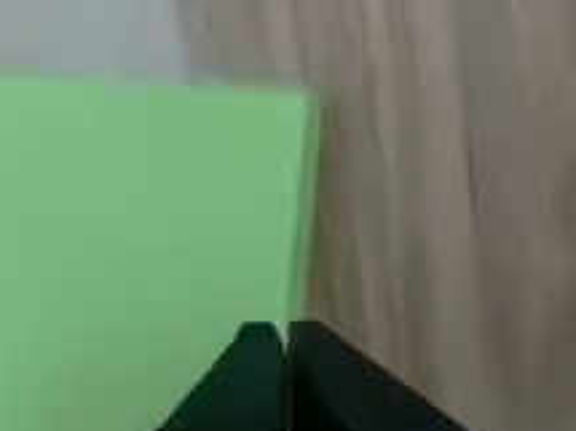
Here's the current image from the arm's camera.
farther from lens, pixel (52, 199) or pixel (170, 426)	Pixel (52, 199).
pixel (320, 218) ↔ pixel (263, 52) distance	3 centimetres.
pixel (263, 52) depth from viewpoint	14 centimetres.
